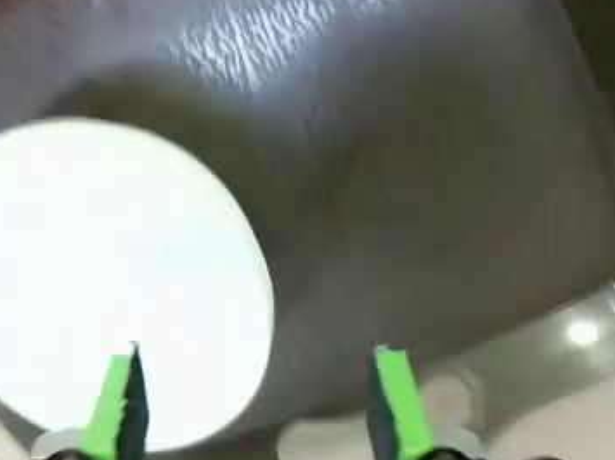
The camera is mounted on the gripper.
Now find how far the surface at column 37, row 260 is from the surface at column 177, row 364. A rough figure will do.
Measured in 3D, the distance from the surface at column 177, row 364 to the surface at column 37, row 260 is 5 centimeters.
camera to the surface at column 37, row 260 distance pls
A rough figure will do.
The z-distance from the camera to the surface at column 37, row 260 is 17 centimeters.
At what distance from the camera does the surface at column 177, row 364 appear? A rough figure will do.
Relative to the camera, the surface at column 177, row 364 sits at a depth of 18 centimeters.
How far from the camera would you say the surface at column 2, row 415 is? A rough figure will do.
The z-distance from the camera to the surface at column 2, row 415 is 24 centimeters.
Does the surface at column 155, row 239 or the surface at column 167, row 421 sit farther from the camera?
Comparing the surface at column 155, row 239 with the surface at column 167, row 421, the object at greater depth is the surface at column 167, row 421.
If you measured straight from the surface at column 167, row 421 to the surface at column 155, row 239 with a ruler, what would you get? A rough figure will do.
The surface at column 167, row 421 and the surface at column 155, row 239 are 6 centimeters apart.
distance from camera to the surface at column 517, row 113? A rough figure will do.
From where the picture was taken, the surface at column 517, row 113 is about 19 centimeters away.
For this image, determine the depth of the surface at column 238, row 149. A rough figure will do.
In this image, the depth of the surface at column 238, row 149 is roughly 21 centimeters.
